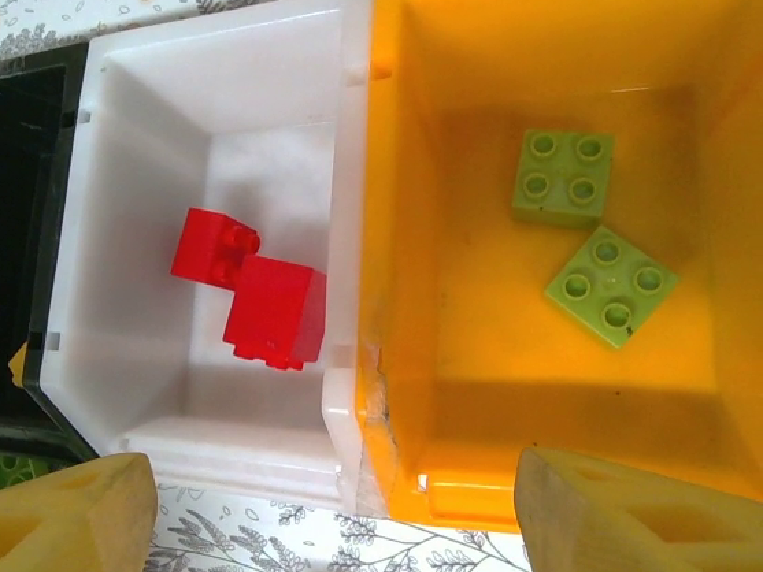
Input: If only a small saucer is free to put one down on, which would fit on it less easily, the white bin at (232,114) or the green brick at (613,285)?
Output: the white bin
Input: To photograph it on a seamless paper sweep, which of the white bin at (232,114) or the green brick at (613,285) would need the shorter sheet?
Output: the green brick
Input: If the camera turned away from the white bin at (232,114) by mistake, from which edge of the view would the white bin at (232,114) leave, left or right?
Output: left
